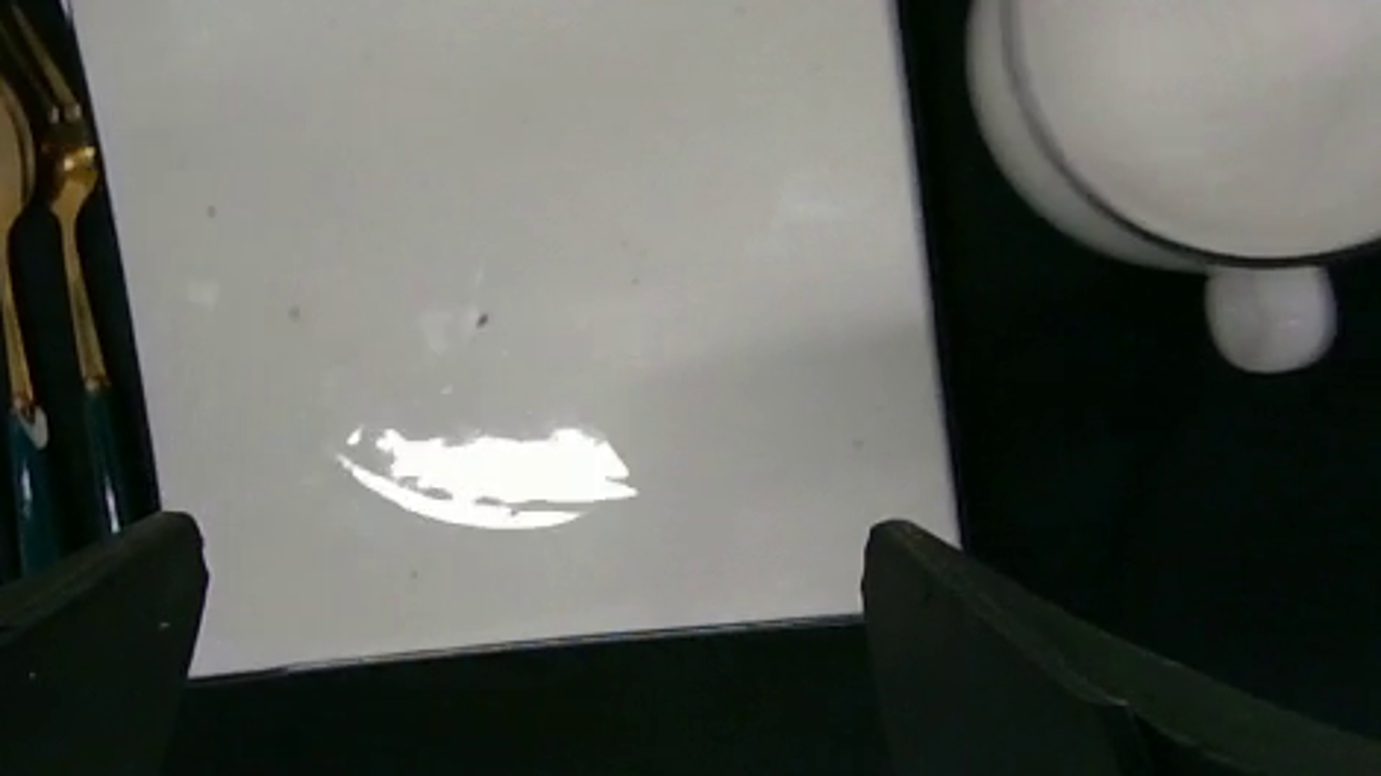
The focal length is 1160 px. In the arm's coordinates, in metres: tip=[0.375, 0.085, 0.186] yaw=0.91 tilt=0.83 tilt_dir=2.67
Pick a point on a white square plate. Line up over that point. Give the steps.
White square plate: at (503, 113)
Where the gripper would land: (676, 439)
Gap right in the picture ~ -0.045 m
Gap up in the picture ~ 0.084 m
Picture right, in the arm's axes = (cos(yaw), sin(yaw)) = (cos(0.91), sin(0.91)) = (0.614, 0.790)
Picture up, in the arm's axes = (-sin(yaw), cos(yaw)) = (-0.790, 0.614)
Move = gap right * picture right + gap up * picture up = -0.045 * (0.614, 0.790) + 0.084 * (-0.790, 0.614) = (-0.094, 0.016) m
New position = tip + move = (0.375, 0.085) + (-0.094, 0.016) = (0.281, 0.101) m
Distance to move = sqrt((-0.094)**2 + 0.016**2) = 0.095 m
Lined up already (within 0.02 m)? 0.095 >= 0.02, so no
